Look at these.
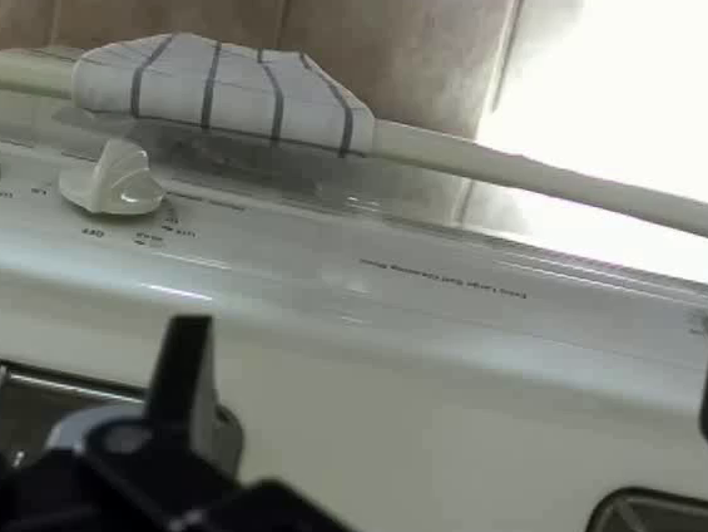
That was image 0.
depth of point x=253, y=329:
16 inches
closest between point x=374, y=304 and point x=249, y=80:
point x=374, y=304
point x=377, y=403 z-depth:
17 inches
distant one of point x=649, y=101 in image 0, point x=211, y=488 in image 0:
point x=649, y=101 in image 0
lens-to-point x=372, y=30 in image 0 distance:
50 inches
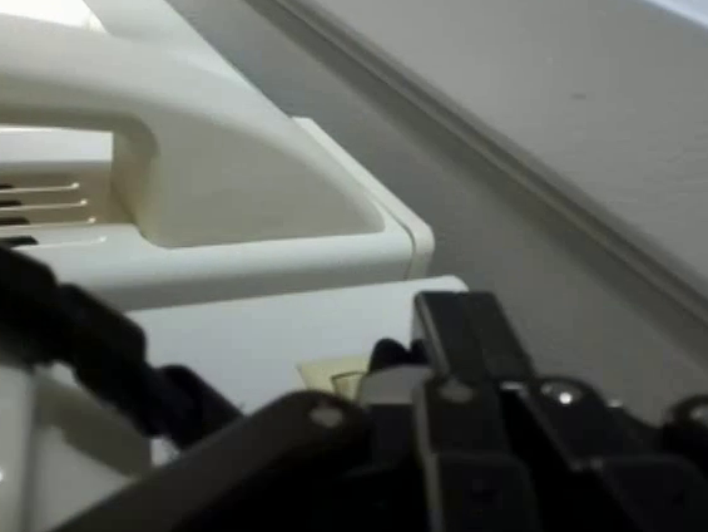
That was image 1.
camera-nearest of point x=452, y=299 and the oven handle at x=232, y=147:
point x=452, y=299
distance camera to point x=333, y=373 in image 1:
7 inches
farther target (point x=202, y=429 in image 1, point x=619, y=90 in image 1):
point x=619, y=90 in image 1
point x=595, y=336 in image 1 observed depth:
10 inches
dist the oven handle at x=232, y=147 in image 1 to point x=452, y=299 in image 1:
3 inches
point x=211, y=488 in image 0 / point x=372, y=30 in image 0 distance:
48 inches
